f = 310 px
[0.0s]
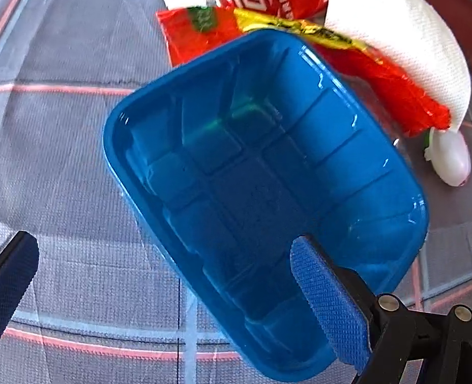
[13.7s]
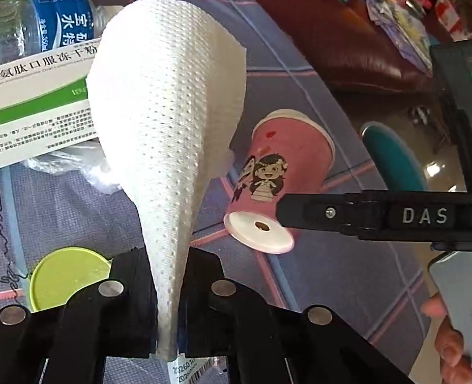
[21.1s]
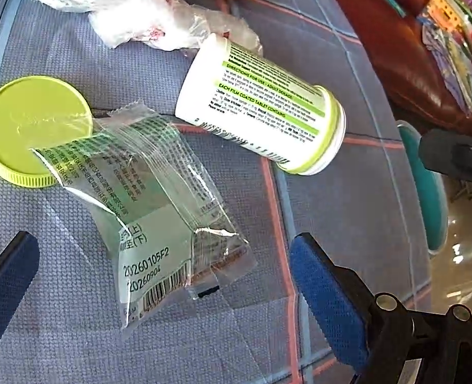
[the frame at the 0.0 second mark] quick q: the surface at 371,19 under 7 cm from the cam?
No
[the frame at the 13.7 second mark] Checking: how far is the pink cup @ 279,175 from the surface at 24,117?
16.0 cm
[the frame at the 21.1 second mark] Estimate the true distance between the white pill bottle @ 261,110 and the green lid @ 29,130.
11.0 cm
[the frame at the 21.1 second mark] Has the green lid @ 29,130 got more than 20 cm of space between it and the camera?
No
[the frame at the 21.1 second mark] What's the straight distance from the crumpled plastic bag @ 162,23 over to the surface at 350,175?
18.5 cm
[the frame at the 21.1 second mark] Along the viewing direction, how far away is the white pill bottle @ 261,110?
15.0 cm
